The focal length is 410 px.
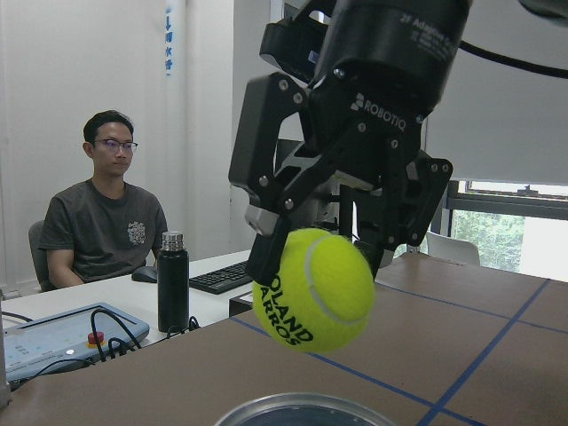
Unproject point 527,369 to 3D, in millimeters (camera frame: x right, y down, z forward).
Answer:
(368, 234, 620)

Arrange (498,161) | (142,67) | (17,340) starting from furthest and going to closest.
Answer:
(142,67) > (498,161) > (17,340)

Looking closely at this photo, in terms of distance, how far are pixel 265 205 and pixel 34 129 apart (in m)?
2.41

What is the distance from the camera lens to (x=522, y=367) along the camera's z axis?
2.051 ft

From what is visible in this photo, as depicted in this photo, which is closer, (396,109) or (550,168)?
(396,109)

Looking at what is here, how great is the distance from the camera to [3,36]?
203.1 cm

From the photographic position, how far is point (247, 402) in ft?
1.69

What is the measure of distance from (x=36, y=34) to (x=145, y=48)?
0.62m

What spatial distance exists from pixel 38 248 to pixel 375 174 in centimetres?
163.4

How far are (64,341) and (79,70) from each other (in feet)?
6.42

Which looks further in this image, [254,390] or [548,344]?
[548,344]

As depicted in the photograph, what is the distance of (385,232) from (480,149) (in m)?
2.26

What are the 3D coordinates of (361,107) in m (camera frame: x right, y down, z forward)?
(0.039, -0.053, 0.205)

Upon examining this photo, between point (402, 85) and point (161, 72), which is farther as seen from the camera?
point (161, 72)

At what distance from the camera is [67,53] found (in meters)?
2.25

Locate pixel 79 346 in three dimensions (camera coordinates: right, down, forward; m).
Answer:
(-0.400, 0.258, 0.804)

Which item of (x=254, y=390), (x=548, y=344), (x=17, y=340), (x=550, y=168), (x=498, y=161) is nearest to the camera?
(x=254, y=390)

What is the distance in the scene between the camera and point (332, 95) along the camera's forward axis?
19.7 centimetres

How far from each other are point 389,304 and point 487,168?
1.66 m

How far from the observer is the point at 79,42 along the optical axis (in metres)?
2.29

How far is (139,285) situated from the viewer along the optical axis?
1257mm

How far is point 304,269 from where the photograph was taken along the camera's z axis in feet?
0.65

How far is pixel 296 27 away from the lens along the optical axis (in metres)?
0.28
